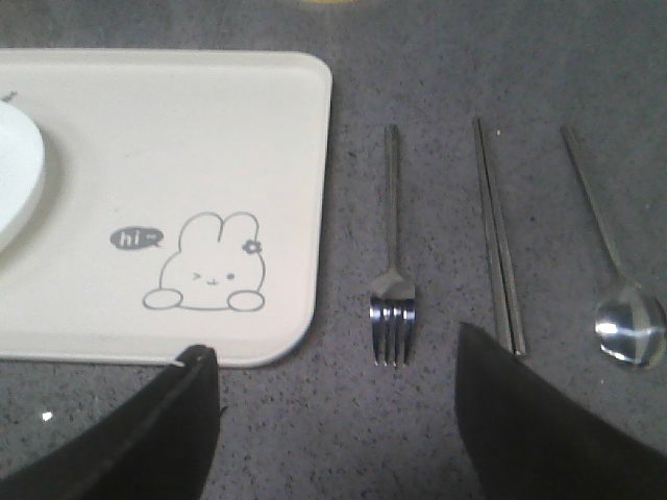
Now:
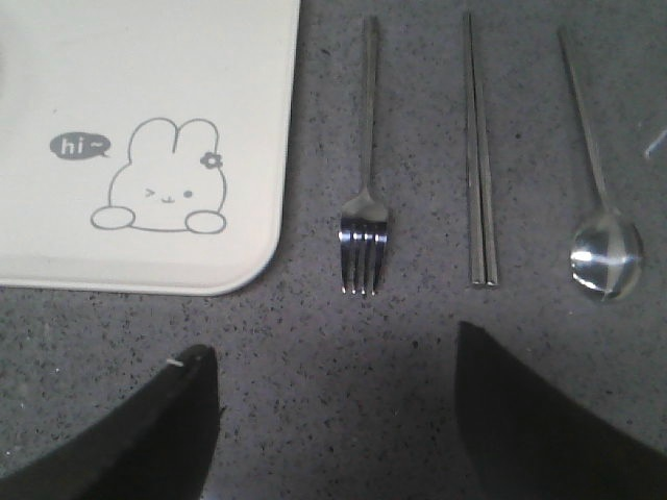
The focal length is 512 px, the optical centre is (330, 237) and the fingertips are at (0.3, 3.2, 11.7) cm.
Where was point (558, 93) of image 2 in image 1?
[566, 181]
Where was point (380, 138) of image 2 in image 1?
[404, 224]
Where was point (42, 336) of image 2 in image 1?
[91, 409]
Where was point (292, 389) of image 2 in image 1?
[328, 459]
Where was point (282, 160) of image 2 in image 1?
[316, 245]
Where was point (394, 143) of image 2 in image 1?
[417, 228]
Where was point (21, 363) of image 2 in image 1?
[70, 434]
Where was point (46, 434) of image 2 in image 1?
out of view
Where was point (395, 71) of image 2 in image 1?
[415, 168]
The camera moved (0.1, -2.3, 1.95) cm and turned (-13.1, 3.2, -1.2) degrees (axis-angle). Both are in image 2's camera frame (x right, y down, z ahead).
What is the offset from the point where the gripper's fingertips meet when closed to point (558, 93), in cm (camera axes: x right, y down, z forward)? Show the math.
Same point in image 1: (566, 181)
Lens distortion: small
Without the rotation = (566, 181) rotated by (13.1, -3.2, 1.2) degrees = (546, 65)
Disparity in y = 65 - 93 = -28 px
Pixels from centre = 65 - 237 = -172 px
Depth = (focal length * move down - pixels from centre * move ahead) / disparity = (512 * (-2.3) - (-172) * 1.95) / (-28) = (-1177.6 - (-335.4)) / (-28) = -842.2 / (-28) = 30.1 cm
Right of the camera ~ 13.3 cm
Down from the camera ~ -8.4 cm
Offset = (right, down, depth) - fingertips = (13.3, -8.4, 30.1) - (0.3, 3.2, 11.7) = (13.0, -11.6, 18.4) cm
Between the fingers? no
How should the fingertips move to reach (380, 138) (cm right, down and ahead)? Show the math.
Same point in image 1: (404, 224)
Lens distortion: small
Without the rotation = (404, 224) rotated by (13.1, -3.2, 1.2) degrees = (378, 106)
Disparity in y = 106 - 138 = -32 px
Pixels from centre = 106 - 237 = -131 px
Depth = (focal length * move down - pixels from centre * move ahead) / disparity = (512 * (-2.3) - (-131) * 1.95) / (-32) = (-1177.6 - (-255.45)) / (-32) = -922.15 / (-32) = 28.8 cm
Right of the camera = (x - centre x) * depth / focal length = (380 - 330) * 28.8 / 512 = 2.8 cm
Down from the camera = (y - centre y) * depth / focal length = (138 - 237) * 28.8 / 512 = -5.6 cm
Offset = (right, down, depth) - fingertips = (2.8, -5.6, 28.8) - (0.3, 3.2, 11.7) = (2.5, -8.8, 17.1) cm
Between the fingers? no
